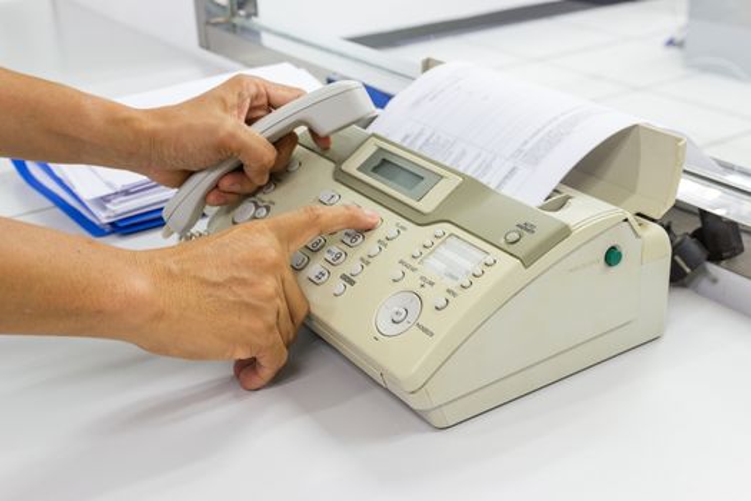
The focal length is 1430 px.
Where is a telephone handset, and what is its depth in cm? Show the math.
Pixel: (273, 126)
Endpoints: (162, 215), (362, 86)
Span in the image = sqrt((362 - 162)^2 + (215 - 86)^2) = 238 px
True span ≈ 18.6 cm
Depth = focal length * true span / span in the image = 1430 * 18.6 / 238 = 111.8 cm
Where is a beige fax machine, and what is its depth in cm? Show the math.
Pixel: (478, 268)
Endpoints: (212, 229), (667, 268)
Span in the image = sqrt((667 - 212)^2 + (268 - 229)^2) = 457 px
True span ≈ 31.7 cm
Depth = focal length * true span / span in the image = 1430 * 31.7 / 457 = 99.2 cm
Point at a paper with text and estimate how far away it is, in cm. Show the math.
Pixel: (498, 126)
Endpoints: (384, 112), (635, 123)
Span in the image = sqrt((635 - 384)^2 + (123 - 112)^2) = 251 px
True span ≈ 19.1 cm
Depth = focal length * true span / span in the image = 1430 * 19.1 / 251 = 108.8 cm
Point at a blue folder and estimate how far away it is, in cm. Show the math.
Pixel: (79, 208)
Endpoints: (13, 165), (163, 225)
Span in the image = sqrt((163 - 13)^2 + (225 - 165)^2) = 162 px
True span ≈ 14.8 cm
Depth = focal length * true span / span in the image = 1430 * 14.8 / 162 = 130.6 cm
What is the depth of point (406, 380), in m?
0.944
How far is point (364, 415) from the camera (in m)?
0.999
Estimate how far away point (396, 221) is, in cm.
103.2
